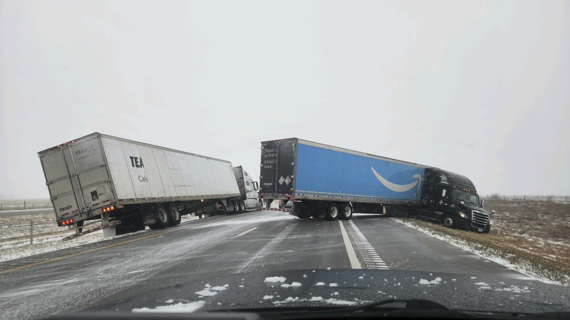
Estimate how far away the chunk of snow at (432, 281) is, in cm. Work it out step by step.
Endpoints: (419, 282), (441, 280)
Physical size ≈ 23.1 cm
Size in pixels = √((441 - 419)² + (282 - 280)²) = 22 px
Focal length ≈ 330 px
Distance = focal length · physical size / size in pixels = 330 · 23.1 / 22 = 346.5 cm
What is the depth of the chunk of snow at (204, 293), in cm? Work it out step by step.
Endpoints: (194, 293), (217, 292)
Physical size ≈ 19.8 cm
Size in pixels = √((217 - 194)² + (293 - 292)²) = 23 px
Distance = focal length · physical size / size in pixels = 330 · 19.8 / 23 = 284.1 cm
